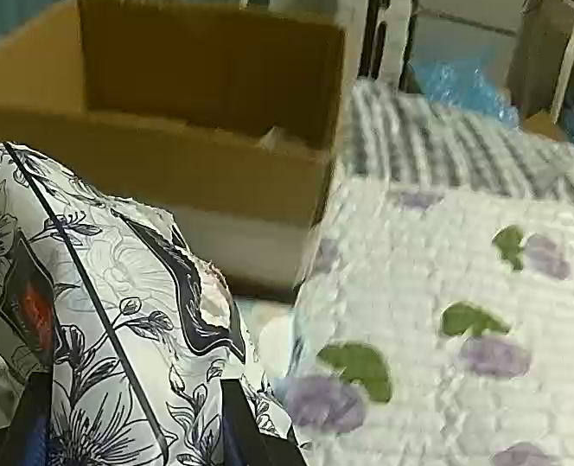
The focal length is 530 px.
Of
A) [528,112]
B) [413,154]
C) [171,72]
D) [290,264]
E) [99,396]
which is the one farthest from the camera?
[528,112]

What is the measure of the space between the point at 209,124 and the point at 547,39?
6.267 feet

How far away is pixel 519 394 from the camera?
280mm

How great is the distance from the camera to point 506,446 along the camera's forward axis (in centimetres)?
25.1

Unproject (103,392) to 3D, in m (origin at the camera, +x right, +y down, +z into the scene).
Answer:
(-0.031, 0.028, 0.085)

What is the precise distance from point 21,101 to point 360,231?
0.836ft

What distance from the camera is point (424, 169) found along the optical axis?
1.471ft

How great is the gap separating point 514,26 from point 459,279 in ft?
5.598

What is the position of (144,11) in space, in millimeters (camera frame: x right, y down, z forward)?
(-102, -173, 380)

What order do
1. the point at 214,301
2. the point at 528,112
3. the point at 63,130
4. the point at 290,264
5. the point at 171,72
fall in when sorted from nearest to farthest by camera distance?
the point at 214,301 → the point at 63,130 → the point at 290,264 → the point at 171,72 → the point at 528,112

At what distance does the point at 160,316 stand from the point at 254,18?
32.8 cm

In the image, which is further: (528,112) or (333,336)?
(528,112)

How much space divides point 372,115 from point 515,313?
9.74 inches

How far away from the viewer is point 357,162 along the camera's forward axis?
0.445m

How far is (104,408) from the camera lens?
83mm

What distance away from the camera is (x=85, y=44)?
39.9 centimetres

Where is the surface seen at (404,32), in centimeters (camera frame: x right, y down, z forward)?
(43.3, -66.6, 170.7)

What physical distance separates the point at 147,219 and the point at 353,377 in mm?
185

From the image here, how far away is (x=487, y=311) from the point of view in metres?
0.332

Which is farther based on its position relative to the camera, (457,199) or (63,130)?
(457,199)

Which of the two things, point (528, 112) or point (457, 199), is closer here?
point (457, 199)

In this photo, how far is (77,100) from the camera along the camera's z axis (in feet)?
1.345

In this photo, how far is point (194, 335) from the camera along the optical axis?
0.104 meters
